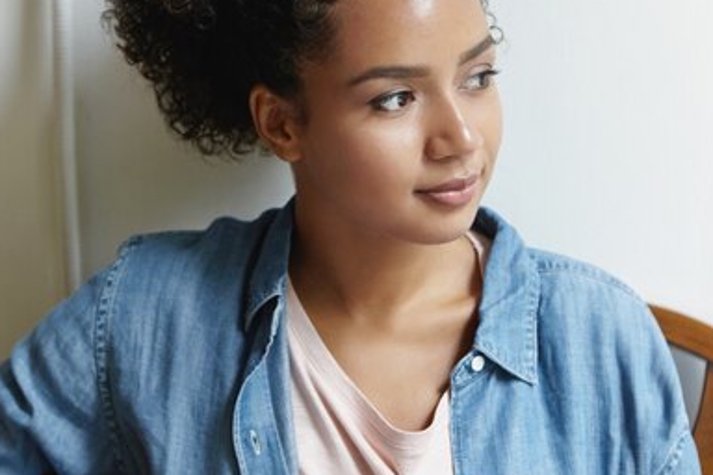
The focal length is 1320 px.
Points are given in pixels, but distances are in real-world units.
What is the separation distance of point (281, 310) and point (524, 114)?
0.31 metres

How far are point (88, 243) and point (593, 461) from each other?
0.59 m

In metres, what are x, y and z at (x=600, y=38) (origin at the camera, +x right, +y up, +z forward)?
(0.22, 0.18, 1.22)

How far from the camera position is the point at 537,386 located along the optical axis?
3.60 feet

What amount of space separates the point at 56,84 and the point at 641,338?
64cm

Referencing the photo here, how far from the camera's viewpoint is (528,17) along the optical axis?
48.5 inches

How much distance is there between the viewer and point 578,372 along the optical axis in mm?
1093

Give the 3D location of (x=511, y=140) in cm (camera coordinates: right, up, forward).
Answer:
(15, 9, 125)

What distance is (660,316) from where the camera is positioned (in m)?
1.21

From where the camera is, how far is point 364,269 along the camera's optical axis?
1.16 metres

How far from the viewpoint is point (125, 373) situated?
1125 mm

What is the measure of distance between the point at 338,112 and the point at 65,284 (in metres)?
0.46

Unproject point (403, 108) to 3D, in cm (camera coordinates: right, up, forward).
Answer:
(4, 10, 103)

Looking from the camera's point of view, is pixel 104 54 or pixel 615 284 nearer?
pixel 615 284

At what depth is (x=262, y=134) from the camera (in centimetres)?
114

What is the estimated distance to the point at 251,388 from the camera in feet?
3.60

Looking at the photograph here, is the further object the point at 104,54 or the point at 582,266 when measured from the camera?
the point at 104,54

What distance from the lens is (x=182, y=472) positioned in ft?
3.60

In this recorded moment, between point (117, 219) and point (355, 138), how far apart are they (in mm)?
432

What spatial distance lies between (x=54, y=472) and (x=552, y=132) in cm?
55

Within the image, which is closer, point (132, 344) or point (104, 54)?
point (132, 344)
